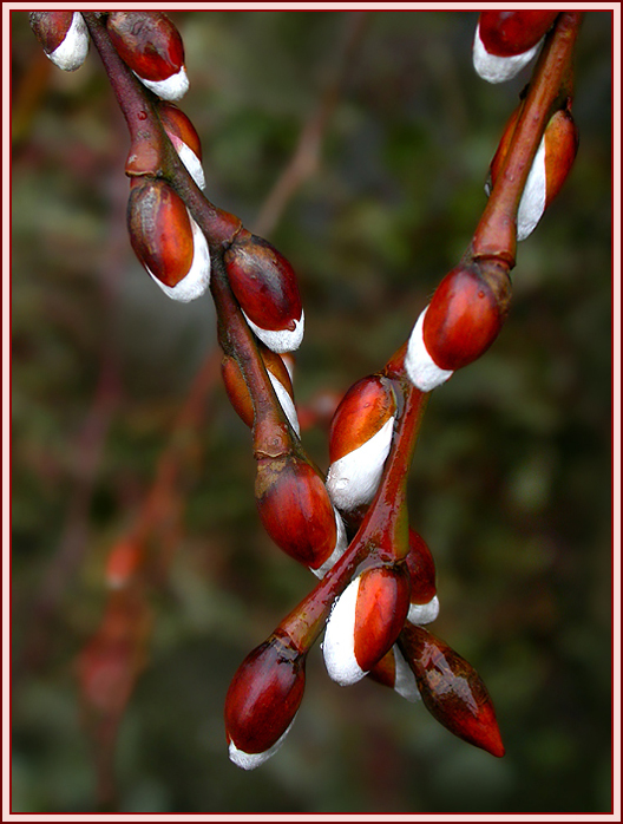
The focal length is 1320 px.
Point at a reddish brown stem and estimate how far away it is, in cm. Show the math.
Position in the image: (209, 224)
Edges: (92, 12), (287, 451)
Apparent size = √((287 - 92)² + (451 - 12)²) = 480 px
Real size ≈ 4.4 cm
Distance from the camera = focal length · real size / apparent size = 1320 · 4.4 / 480 = 12.1 cm
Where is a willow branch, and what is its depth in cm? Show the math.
Position in the image: (525, 142)
Edges: (487, 255), (570, 12)
Apparent size = √((570 - 487)² + (255 - 12)²) = 257 px
Real size ≈ 2.3 cm
Distance from the camera = focal length · real size / apparent size = 1320 · 2.3 / 257 = 11.8 cm
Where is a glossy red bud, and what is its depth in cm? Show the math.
Position in the image: (263, 700)
Edges: (241, 766), (284, 639)
Apparent size = √((284 - 241)² + (766 - 639)²) = 134 px
Real size ≈ 1.2 cm
Distance from the camera = focal length · real size / apparent size = 1320 · 1.2 / 134 = 11.8 cm
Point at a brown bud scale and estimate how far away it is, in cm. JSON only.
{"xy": [161, 230], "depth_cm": 11.7}
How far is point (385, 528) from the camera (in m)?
0.115
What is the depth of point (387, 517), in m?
0.115
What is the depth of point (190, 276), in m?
0.119
